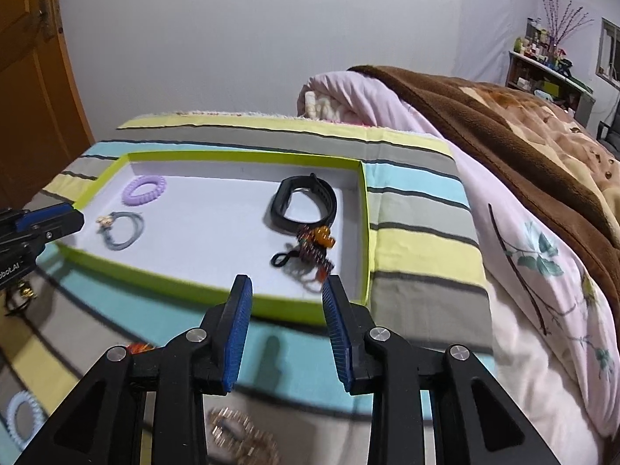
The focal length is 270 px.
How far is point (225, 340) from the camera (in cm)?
7.8
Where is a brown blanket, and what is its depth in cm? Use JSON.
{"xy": [502, 153], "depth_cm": 39.5}
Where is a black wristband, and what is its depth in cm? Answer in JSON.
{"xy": [315, 185], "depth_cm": 25.0}
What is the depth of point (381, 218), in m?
0.229
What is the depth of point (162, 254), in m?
0.211
